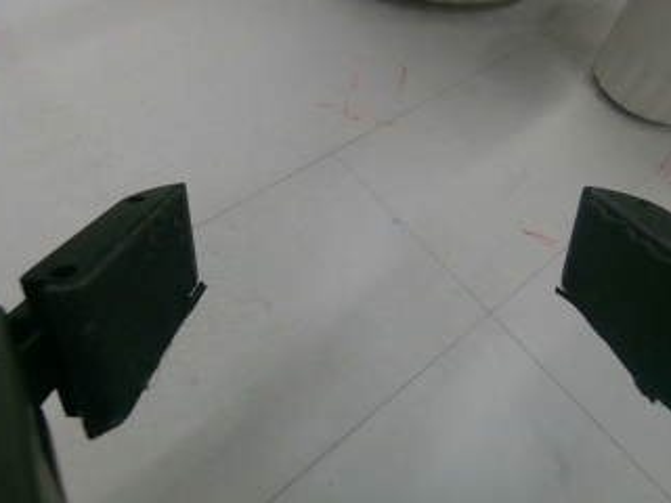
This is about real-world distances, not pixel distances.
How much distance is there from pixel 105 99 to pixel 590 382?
227mm

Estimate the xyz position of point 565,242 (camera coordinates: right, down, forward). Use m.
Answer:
(0.092, -0.004, 0.180)

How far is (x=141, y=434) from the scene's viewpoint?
136mm

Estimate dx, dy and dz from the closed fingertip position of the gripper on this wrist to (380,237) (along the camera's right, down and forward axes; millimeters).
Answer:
(9, -1, 69)

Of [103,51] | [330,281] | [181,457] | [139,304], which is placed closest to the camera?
[139,304]

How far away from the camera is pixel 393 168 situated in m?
0.20

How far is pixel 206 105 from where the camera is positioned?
0.680 ft

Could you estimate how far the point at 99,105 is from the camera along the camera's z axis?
204 mm

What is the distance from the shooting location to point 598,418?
0.14 m

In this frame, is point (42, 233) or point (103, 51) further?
point (103, 51)

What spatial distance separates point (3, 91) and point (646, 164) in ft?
0.96

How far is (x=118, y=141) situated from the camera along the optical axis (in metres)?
0.19

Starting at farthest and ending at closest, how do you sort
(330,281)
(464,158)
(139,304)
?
(464,158) → (330,281) → (139,304)

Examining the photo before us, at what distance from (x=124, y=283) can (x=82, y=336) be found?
0.01m

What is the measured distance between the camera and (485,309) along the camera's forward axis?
16.3 centimetres

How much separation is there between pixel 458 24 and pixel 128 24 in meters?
0.17

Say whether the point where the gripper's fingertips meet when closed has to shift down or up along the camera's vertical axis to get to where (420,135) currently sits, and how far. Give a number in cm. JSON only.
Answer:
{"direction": "up", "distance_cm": 4.8}

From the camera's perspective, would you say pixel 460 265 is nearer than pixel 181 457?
No

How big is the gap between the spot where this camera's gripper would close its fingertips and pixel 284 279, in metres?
0.07

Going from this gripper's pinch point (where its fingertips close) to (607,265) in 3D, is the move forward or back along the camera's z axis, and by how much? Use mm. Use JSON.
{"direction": "back", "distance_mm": 27}

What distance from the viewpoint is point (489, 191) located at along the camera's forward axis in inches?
7.51

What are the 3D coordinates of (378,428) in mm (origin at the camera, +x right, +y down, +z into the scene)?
(13, 55, 141)

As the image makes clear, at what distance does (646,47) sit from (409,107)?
0.340ft

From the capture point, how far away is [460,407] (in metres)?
0.14

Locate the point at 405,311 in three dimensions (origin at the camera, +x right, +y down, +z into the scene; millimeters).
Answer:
(25, 21, 161)

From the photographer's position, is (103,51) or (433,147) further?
(103,51)

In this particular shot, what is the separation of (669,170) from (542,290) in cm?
9.6
